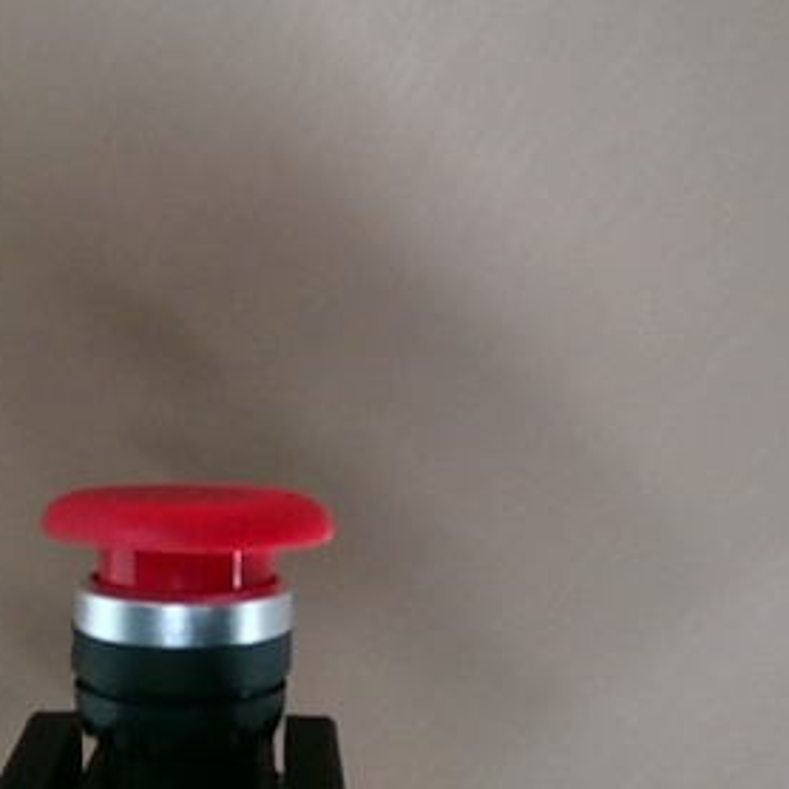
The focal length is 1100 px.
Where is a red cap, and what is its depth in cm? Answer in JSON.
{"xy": [174, 537], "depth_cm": 13.8}
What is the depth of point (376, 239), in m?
0.221
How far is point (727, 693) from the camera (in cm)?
24.3
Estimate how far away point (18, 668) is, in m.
0.247
